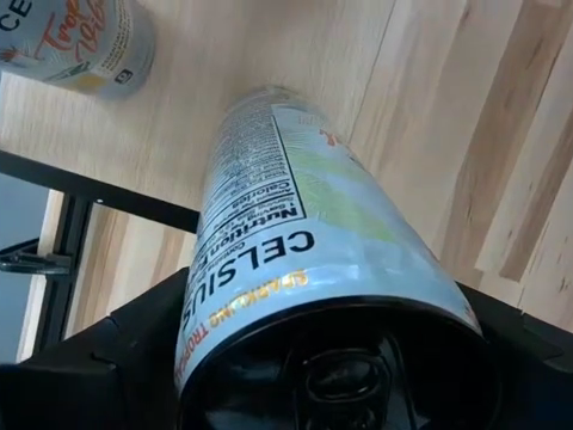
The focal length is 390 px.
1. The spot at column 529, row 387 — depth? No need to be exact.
6 centimetres.
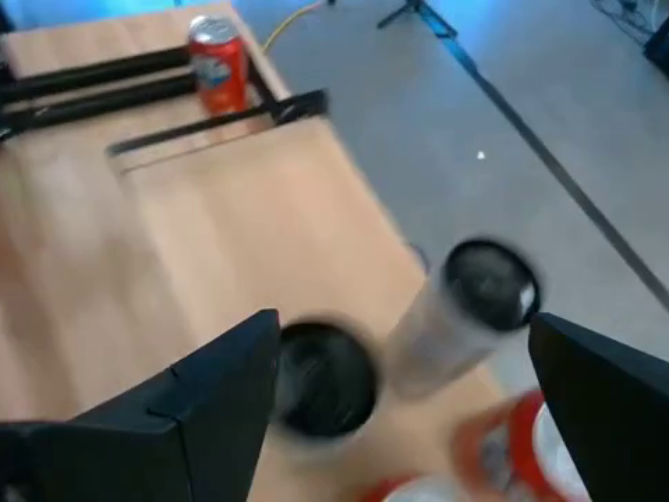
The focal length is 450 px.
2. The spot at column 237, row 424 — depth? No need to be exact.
8 centimetres.
